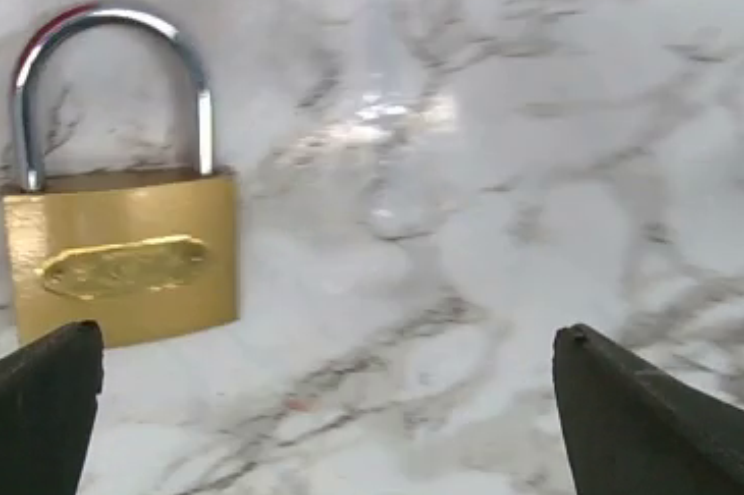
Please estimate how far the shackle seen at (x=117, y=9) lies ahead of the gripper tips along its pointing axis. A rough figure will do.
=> approx. 11 cm
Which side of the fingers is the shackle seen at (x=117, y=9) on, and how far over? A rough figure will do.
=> left: 6 cm
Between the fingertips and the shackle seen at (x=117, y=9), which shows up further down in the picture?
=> the fingertips
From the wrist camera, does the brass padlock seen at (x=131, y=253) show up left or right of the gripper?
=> left
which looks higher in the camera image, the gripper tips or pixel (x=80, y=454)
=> the gripper tips
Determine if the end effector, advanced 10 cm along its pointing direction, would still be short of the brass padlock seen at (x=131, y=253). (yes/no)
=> no
